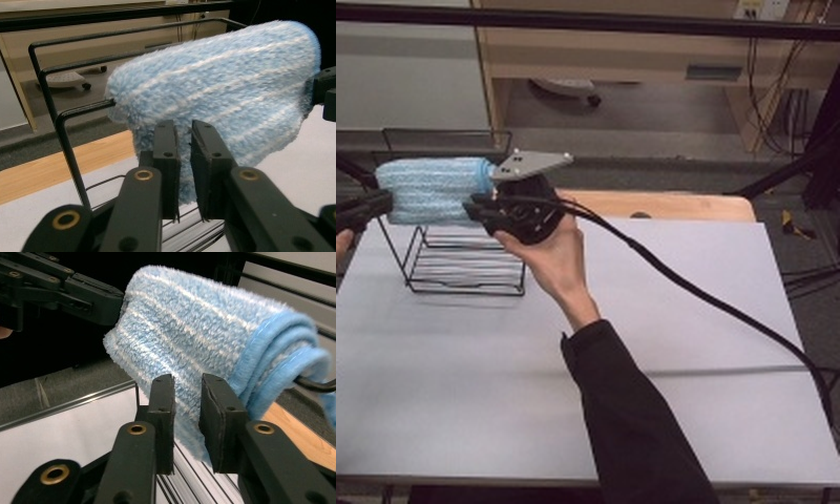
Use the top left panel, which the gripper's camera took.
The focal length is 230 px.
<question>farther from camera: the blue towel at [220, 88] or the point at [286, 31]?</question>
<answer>the point at [286, 31]</answer>
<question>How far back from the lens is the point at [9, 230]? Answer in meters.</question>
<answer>roughly 0.311 meters</answer>
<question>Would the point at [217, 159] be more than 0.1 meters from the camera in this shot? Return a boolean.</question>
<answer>false</answer>
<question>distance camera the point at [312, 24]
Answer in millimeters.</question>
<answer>roughly 1277 millimeters</answer>
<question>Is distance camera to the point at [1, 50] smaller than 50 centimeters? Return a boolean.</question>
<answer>false</answer>
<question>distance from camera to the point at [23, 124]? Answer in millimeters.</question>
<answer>roughly 1301 millimeters</answer>
